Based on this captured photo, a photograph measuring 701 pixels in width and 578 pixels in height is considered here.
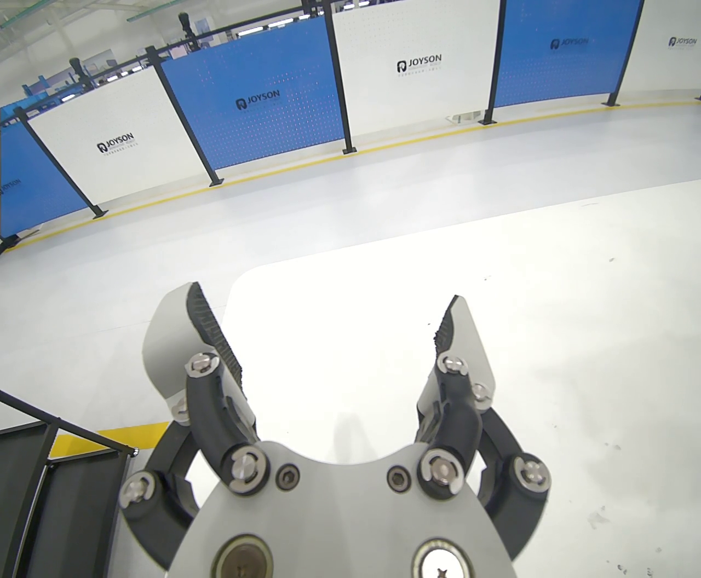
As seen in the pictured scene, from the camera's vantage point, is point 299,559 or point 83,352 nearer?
point 299,559

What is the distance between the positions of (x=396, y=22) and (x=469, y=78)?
2.647ft

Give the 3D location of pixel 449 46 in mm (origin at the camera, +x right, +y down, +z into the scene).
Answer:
(890, -2053, 2022)

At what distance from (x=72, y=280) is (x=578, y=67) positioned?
4827 mm

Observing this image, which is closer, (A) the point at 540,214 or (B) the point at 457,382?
(B) the point at 457,382

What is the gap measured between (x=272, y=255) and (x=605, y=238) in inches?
62.16

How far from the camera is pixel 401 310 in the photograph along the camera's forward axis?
1.147ft

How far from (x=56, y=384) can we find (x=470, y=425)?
2.09 m

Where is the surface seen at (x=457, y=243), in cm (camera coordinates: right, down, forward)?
(18.5, -8.4, 41.6)

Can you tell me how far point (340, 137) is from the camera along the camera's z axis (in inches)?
98.22

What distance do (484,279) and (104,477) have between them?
151.7 cm

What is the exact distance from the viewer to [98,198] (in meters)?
2.60

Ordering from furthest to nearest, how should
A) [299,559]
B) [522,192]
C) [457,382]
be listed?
1. [522,192]
2. [457,382]
3. [299,559]

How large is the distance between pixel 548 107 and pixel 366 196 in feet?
7.34

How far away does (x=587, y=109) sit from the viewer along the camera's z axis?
2.40 m

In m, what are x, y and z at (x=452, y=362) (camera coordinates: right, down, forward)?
(0.039, 0.023, 0.091)

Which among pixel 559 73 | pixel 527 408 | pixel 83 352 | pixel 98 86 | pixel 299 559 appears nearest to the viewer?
pixel 299 559

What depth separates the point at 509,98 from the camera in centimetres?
236.0

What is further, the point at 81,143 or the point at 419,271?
the point at 81,143

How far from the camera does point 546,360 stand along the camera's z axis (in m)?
0.27

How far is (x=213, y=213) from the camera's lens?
2.25 meters

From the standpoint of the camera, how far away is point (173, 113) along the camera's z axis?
224.8 cm

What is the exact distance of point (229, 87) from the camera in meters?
2.16
